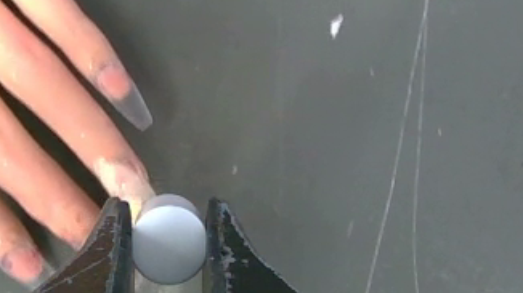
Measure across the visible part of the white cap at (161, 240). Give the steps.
True size ~ 1.4 cm
Edges: (132, 240), (206, 240)
Size in the image = 206 - 132 = 74 px
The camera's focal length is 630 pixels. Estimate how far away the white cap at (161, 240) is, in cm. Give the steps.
Distance = focal length * true size / size in the image = 630 * 1.4 / 74 = 11.9 cm
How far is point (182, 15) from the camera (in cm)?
19.5
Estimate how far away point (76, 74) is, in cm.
18.2
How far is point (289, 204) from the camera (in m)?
0.184
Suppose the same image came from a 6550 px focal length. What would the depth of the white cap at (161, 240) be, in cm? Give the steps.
Distance = focal length * true size / size in the image = 6550 * 1.4 / 74 = 123.9 cm
